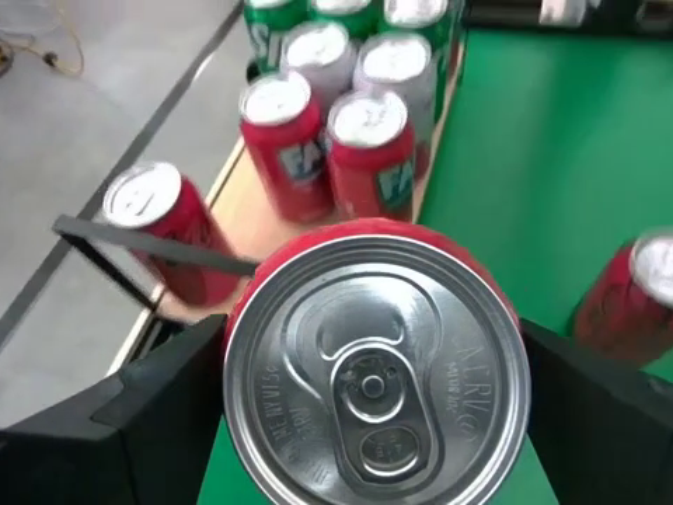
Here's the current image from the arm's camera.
[request] The Sprite can near (274, 25) on the left side of the tool?
[reply] yes
[request] What's the approach distance from the fingertips to the red can near (661, 292) (mm)?
[reply] 147
[request] Determine the left-right offset of the red can near (661, 292) from the fingertips. (Unit: mm) Use signs: + is left.
[reply] -187
[request] how far forward along the tool axis is the Sprite can near (274, 25) relative to the finger tips
(Unit: mm)
[reply] 363
